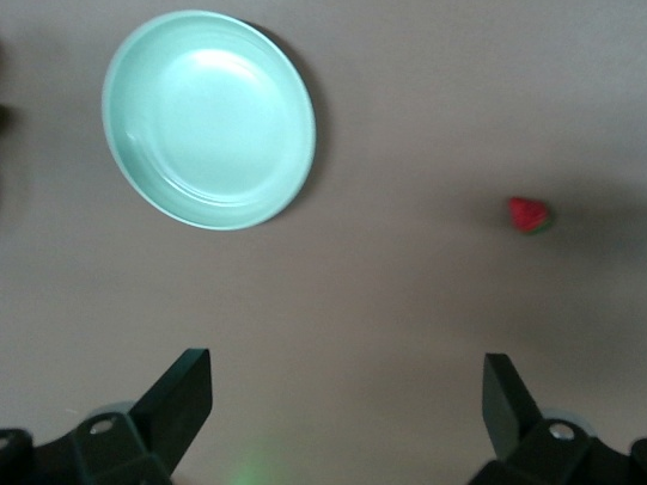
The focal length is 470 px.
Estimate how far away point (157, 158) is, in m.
0.453
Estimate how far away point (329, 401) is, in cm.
53.3
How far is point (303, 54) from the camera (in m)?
0.415
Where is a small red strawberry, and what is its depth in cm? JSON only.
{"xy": [531, 215], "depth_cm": 41.8}
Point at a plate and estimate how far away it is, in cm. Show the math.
Location: (209, 120)
Opposite edges: (127, 39), (289, 201)
Size in the image = sqrt((289 - 127)^2 + (201 - 39)^2) = 229 px
True size ≈ 20.0 cm
Depth = focal length * true size / size in the image = 470 * 20.0 / 229 = 41.0 cm
